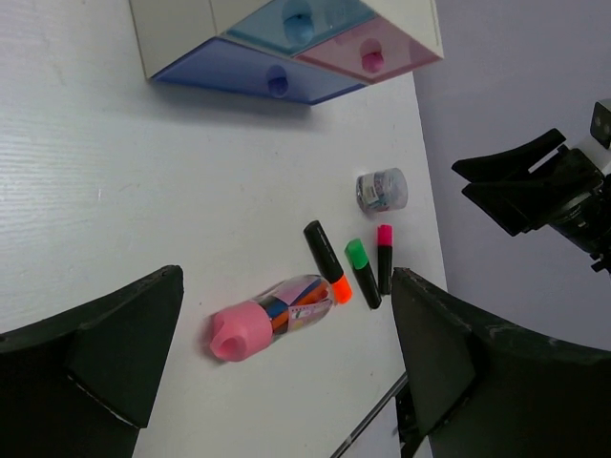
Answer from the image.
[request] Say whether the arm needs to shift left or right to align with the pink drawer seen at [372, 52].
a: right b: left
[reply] a: right
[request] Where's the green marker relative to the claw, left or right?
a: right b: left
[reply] a: right
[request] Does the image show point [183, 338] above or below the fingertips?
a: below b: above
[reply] a: below
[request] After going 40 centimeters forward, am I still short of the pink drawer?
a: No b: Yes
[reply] a: No
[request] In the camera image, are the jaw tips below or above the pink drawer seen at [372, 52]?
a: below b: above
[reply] a: below
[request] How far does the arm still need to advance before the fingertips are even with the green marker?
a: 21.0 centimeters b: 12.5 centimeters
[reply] a: 21.0 centimeters
